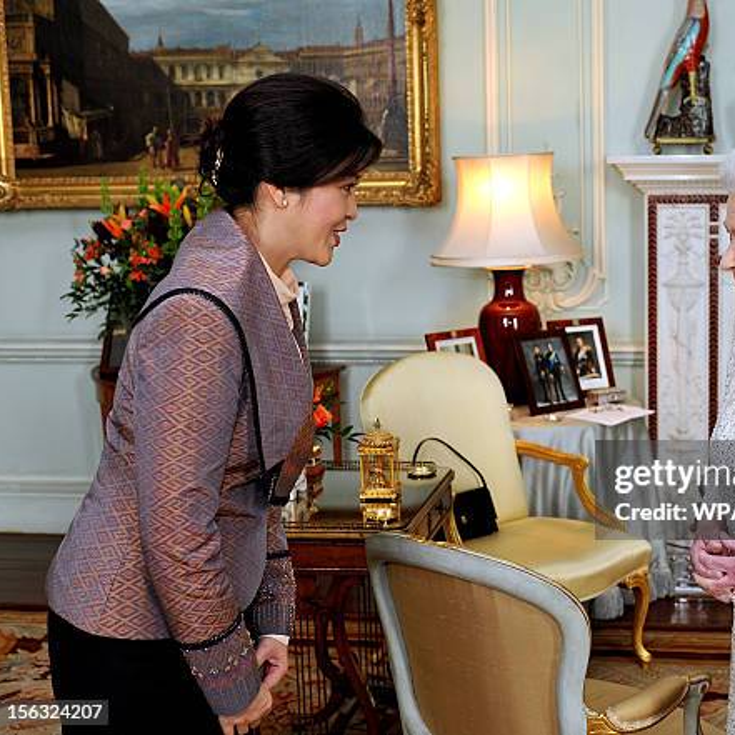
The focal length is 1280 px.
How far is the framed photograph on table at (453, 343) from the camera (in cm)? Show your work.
Edge pixels: (425, 343), (482, 343)
Actual span ≈ 21.3 cm
Span in the image = 482 - 425 = 57 px
Depth = focal length * actual span / span in the image = 1280 * 21.3 / 57 = 478.3 cm
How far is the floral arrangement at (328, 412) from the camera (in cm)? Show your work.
Edge pixels: (322, 385), (322, 441)
Actual span ≈ 15.5 cm
Span in the image = 441 - 385 = 56 px
Depth = focal length * actual span / span in the image = 1280 * 15.5 / 56 = 354.3 cm
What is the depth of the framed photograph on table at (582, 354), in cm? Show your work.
Edge pixels: (573, 319), (588, 391)
Actual span ≈ 28.4 cm
Span in the image = sqrt((588 - 573)^2 + (391 - 319)^2) = 74 px
Depth = focal length * actual span / span in the image = 1280 * 28.4 / 74 = 491.2 cm
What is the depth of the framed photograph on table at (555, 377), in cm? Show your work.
Edge pixels: (541, 331), (558, 412)
Actual span ≈ 30.5 cm
Span in the image = sqrt((558 - 541)^2 + (412 - 331)^2) = 83 px
Depth = focal length * actual span / span in the image = 1280 * 30.5 / 83 = 470.4 cm
